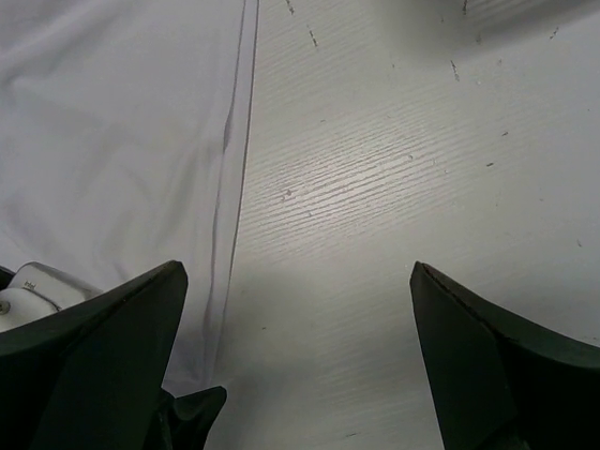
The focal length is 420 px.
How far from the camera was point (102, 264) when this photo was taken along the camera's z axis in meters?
0.35

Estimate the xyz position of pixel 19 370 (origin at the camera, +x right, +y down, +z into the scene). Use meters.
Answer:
(-0.045, 0.023, 0.068)

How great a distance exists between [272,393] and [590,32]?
32.4cm

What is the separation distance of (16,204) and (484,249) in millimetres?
389

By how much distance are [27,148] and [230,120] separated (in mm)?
196

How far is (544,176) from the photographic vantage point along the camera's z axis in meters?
0.26

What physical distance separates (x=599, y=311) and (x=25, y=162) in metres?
0.46

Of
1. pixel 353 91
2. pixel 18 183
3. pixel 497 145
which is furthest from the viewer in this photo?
pixel 18 183

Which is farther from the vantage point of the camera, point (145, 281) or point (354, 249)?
point (354, 249)

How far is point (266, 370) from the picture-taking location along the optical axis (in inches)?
12.18

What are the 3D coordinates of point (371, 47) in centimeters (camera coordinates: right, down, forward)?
(5.1, -12.6, 29.6)

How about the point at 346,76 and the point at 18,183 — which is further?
the point at 18,183

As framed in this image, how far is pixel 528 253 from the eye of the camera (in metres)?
0.26

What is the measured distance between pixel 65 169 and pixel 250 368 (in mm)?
229

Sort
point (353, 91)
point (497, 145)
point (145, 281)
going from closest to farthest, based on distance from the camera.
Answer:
point (145, 281), point (497, 145), point (353, 91)

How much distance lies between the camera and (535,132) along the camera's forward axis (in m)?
0.27

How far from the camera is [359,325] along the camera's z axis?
0.29m

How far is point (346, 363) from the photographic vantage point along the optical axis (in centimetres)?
29.3

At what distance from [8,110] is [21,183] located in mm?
70

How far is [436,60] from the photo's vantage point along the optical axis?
28.3 cm

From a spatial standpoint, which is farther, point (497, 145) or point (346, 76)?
point (346, 76)

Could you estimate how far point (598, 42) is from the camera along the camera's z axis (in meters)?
0.26

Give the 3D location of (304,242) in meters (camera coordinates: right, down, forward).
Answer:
(0.004, 0.013, 0.304)
